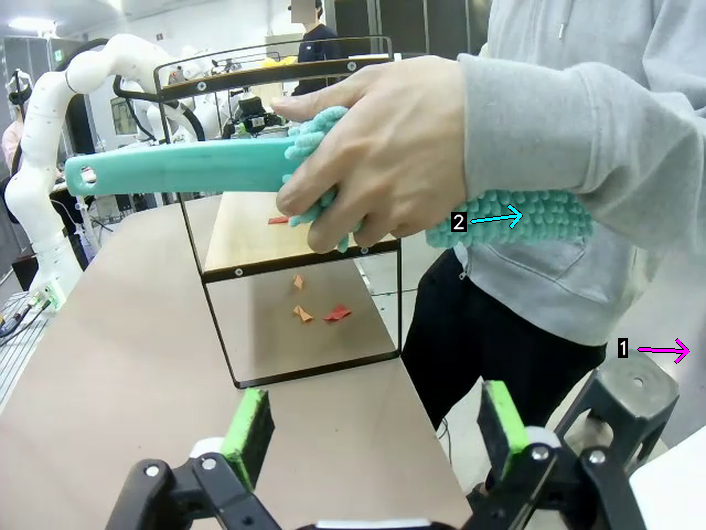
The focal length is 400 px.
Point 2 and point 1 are 198.5 cm apart.
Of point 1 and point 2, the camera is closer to point 2.
